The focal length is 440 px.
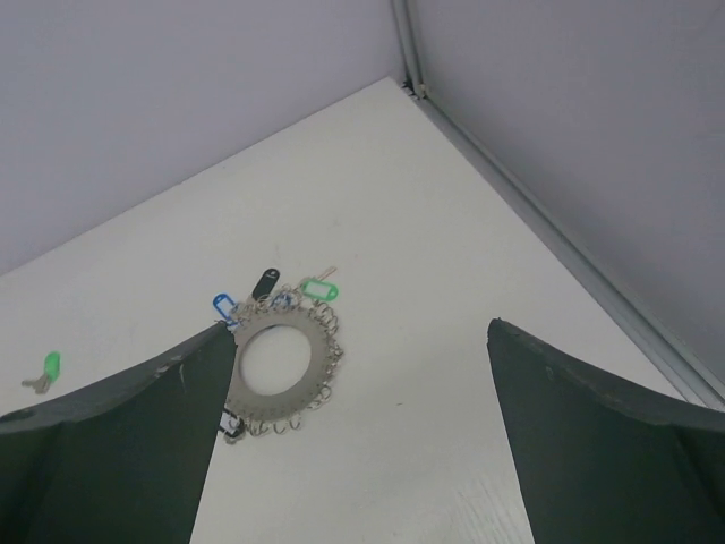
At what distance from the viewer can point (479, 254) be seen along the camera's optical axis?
19.58 inches

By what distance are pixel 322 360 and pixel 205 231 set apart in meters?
0.299

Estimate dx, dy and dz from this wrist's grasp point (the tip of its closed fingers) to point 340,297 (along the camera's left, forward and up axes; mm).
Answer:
(26, 372, -5)

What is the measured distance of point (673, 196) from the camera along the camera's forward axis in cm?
35.1

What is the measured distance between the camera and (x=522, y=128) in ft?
1.705

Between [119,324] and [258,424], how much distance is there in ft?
0.906

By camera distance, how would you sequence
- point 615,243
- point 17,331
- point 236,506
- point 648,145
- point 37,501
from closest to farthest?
point 37,501
point 648,145
point 236,506
point 615,243
point 17,331

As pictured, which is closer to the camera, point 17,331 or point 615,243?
point 615,243

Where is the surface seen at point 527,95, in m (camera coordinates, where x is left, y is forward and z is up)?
(-0.178, 0.477, 0.198)

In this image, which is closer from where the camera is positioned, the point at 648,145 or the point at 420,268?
the point at 648,145

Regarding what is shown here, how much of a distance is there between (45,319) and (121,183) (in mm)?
234

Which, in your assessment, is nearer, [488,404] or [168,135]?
[488,404]

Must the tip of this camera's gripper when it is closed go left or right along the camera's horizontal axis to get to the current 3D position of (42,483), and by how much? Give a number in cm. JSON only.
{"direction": "left", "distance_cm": 4.3}

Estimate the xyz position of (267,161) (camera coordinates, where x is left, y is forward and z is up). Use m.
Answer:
(0.152, 0.698, 0.184)

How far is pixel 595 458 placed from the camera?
8.1 cm

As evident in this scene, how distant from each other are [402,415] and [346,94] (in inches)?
21.29

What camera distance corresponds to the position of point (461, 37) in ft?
1.808

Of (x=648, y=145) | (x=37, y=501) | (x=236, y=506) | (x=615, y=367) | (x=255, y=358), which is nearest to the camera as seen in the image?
(x=37, y=501)

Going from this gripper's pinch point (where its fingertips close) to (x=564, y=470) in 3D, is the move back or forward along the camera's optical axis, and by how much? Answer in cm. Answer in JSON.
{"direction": "back", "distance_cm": 5.6}

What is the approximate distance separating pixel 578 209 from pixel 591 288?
95mm

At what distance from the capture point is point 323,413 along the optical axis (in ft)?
1.474

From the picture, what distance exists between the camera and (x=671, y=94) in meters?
0.308

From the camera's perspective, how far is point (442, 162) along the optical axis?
59.0 cm

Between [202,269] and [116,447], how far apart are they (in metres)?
0.563

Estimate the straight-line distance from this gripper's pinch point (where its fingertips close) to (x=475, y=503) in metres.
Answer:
0.293

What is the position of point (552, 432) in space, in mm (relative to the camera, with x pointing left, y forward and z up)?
(-43, 100, -35)

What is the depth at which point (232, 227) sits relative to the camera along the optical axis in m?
0.639
